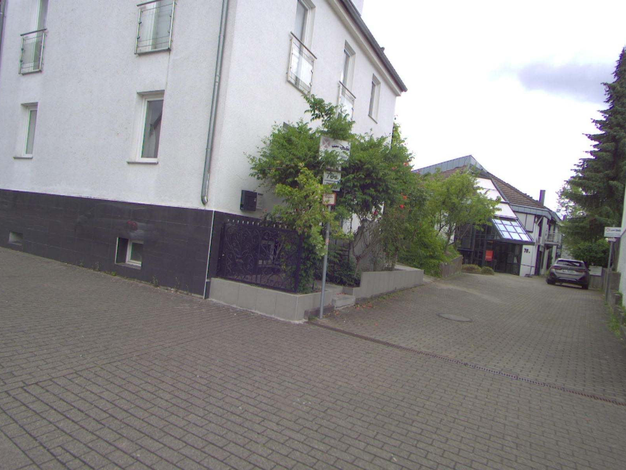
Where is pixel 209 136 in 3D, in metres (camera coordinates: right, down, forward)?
(-1.87, -1.71, 7.06)

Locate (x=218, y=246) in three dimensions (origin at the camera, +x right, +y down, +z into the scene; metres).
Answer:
(-1.73, 0.21, 7.14)

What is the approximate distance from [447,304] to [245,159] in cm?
632

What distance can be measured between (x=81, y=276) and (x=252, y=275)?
3.80 m

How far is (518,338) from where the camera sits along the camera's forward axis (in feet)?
23.1

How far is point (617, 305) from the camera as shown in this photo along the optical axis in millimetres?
10958

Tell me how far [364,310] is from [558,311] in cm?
697

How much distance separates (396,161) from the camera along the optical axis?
6.59 metres

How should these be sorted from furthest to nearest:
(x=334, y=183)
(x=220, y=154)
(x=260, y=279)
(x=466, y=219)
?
(x=466, y=219)
(x=260, y=279)
(x=220, y=154)
(x=334, y=183)

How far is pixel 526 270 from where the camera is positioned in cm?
3191

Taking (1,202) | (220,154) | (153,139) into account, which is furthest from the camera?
(1,202)

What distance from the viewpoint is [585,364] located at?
576 cm

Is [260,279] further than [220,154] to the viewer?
Yes

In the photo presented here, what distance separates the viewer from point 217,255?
7131mm

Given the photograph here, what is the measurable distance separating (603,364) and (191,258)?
6982mm

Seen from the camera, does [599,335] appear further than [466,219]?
No

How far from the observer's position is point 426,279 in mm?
15346

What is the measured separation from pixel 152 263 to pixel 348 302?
400cm

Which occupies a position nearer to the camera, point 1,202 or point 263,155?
point 263,155

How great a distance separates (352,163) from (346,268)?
320cm

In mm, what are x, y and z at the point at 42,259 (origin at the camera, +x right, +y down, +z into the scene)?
(-6577, 572, 9469)

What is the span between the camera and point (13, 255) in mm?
9626

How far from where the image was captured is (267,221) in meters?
7.37
